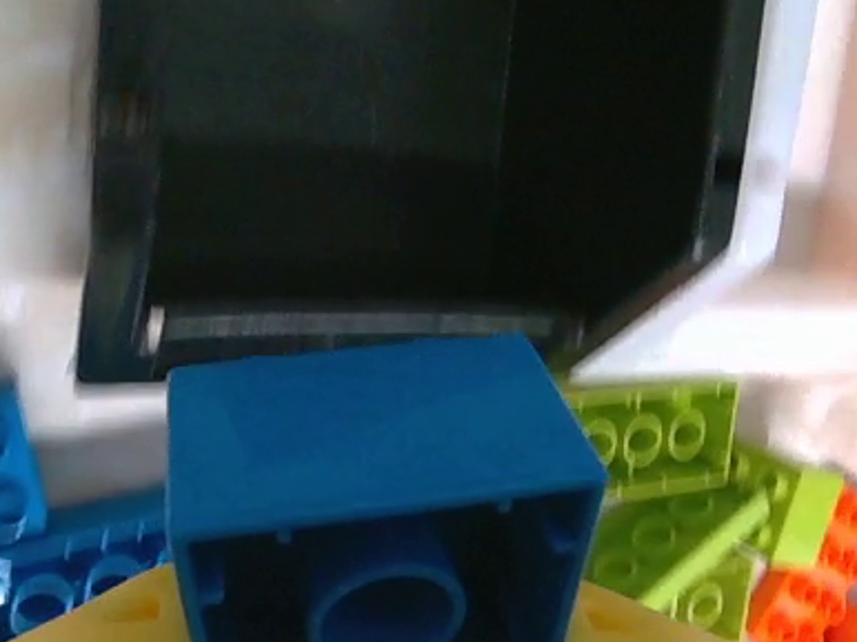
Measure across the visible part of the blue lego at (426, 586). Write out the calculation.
True size ≈ 2.9 cm
Edges: (180, 586), (576, 586)
Size in the image = 576 − 180 = 396 px
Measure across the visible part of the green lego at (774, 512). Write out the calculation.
True size ≈ 2.9 cm
Edges: (762, 553), (789, 464)
Size in the image = √((789 − 762)² + (553 − 464)²) = 93 px
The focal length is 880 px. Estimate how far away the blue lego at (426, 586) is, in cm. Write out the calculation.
Distance = focal length × true size ÷ size in the image = 880 × 2.9 ÷ 396 = 6.4 cm
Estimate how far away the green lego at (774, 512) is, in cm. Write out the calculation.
Distance = focal length × true size ÷ size in the image = 880 × 2.9 ÷ 93 = 27.4 cm
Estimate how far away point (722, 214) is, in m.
0.171
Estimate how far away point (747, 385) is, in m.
0.289
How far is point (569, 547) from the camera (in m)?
0.063
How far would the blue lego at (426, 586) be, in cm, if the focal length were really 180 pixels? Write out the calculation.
Distance = focal length × true size ÷ size in the image = 180 × 2.9 ÷ 396 = 1.3 cm
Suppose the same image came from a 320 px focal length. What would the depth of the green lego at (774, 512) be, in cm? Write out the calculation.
Distance = focal length × true size ÷ size in the image = 320 × 2.9 ÷ 93 = 10.0 cm
